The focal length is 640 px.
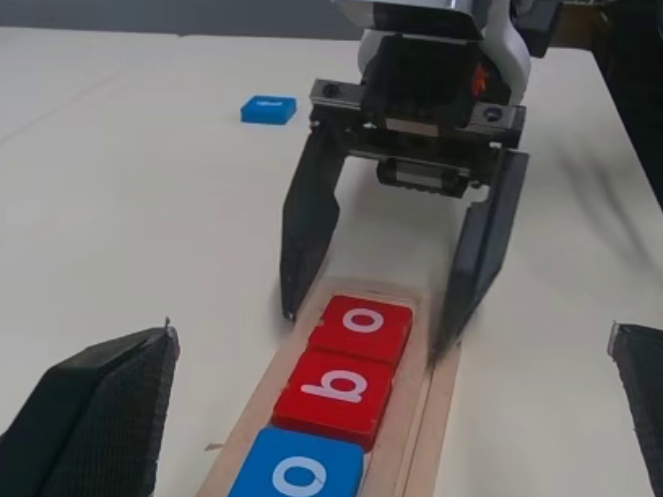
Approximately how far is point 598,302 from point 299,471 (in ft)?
0.499

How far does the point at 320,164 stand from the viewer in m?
0.239

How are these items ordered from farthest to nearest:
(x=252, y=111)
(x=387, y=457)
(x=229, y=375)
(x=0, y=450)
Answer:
(x=252, y=111) → (x=229, y=375) → (x=387, y=457) → (x=0, y=450)

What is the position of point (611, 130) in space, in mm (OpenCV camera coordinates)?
(180, -76, 409)

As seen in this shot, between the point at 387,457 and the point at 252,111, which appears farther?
the point at 252,111

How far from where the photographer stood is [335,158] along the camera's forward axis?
24.6cm

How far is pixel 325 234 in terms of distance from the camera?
0.798 feet

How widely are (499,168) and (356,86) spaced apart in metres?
0.060

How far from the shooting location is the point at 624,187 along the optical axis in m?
0.334

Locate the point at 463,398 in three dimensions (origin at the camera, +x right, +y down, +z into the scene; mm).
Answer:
(43, 49, 204)

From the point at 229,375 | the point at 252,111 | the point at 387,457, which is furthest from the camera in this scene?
the point at 252,111

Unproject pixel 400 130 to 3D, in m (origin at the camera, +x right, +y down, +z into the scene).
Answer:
(0.024, -0.040, 0.222)

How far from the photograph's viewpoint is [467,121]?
0.211 m

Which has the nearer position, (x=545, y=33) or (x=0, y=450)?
(x=0, y=450)

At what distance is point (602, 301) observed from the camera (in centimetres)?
24.8

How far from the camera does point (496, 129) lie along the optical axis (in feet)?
0.703

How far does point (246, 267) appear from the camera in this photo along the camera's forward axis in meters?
0.271

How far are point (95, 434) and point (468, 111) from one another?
0.168 meters

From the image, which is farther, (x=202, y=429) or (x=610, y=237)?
(x=610, y=237)

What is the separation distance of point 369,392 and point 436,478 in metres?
0.030

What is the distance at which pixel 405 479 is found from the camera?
0.158 m

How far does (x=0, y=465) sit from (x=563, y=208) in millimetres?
295
